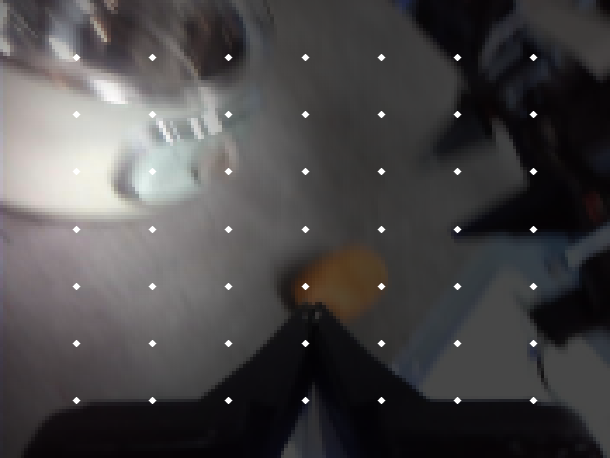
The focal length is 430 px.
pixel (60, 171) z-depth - 9.8 inches
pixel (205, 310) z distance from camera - 12.8 inches
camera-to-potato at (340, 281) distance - 14.4 inches
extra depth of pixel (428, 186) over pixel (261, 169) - 5.2 inches
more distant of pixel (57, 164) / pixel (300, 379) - Pixel (57, 164)
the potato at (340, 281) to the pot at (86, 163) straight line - 8.2 inches
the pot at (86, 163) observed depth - 9.9 inches
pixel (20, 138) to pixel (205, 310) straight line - 6.4 inches
